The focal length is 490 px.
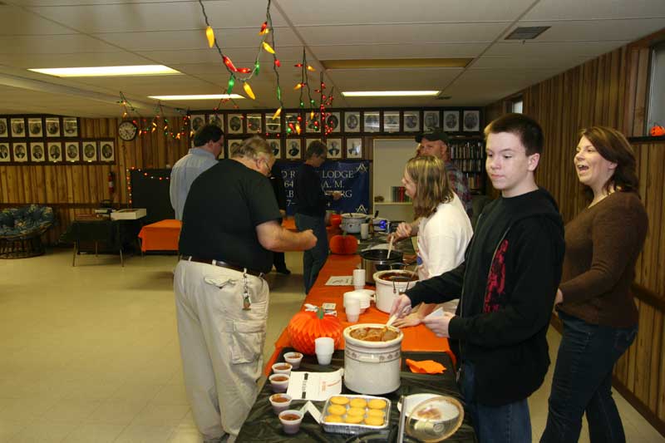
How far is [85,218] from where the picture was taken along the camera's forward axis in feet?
26.3

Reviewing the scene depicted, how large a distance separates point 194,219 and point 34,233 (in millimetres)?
7603

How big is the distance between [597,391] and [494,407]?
87 centimetres

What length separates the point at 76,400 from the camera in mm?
3543

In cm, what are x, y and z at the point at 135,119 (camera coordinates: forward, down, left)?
(929, -194, 375)

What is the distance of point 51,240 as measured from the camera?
376 inches

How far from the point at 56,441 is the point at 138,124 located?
24.1 feet

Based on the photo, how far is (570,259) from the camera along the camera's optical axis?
2223mm

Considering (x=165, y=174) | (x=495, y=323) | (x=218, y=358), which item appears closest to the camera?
(x=495, y=323)

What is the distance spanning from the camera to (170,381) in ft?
12.6

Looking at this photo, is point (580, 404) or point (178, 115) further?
point (178, 115)

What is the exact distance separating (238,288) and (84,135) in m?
8.31

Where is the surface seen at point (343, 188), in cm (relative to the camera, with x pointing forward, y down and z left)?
(892, -61, -20)

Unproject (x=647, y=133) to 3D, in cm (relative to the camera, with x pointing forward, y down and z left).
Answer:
(369, -66, -237)

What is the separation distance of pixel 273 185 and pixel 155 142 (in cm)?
391

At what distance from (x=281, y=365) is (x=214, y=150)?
274 cm

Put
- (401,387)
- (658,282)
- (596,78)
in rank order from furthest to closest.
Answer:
(596,78) → (658,282) → (401,387)

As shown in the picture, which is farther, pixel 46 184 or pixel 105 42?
pixel 46 184

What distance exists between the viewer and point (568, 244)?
2242mm

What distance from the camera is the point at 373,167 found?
8961 mm

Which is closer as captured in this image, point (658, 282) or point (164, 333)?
point (658, 282)

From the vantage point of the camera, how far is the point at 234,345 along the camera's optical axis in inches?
99.9

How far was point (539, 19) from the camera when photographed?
3.07 m
